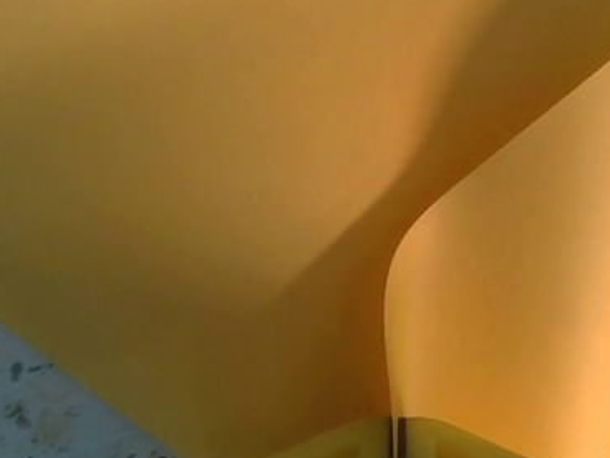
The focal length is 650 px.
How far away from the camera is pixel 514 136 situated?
0.095 metres

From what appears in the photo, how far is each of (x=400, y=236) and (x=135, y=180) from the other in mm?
37

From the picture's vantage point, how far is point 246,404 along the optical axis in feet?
0.304

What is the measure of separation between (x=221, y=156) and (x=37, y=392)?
38 mm

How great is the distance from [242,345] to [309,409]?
14 mm

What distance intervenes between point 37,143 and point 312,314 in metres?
0.041

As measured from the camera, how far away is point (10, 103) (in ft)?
0.266

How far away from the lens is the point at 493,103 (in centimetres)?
9.4

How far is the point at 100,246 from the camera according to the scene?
86 mm

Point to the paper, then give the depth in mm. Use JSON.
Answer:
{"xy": [193, 68], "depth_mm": 85}

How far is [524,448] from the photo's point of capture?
3.94 inches

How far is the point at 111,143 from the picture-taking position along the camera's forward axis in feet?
0.276

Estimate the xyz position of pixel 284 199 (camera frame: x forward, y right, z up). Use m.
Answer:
(0.089, -0.003, 0.004)

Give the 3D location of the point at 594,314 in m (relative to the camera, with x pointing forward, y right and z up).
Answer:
(0.099, 0.047, -0.014)

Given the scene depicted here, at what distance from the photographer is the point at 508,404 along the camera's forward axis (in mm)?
98
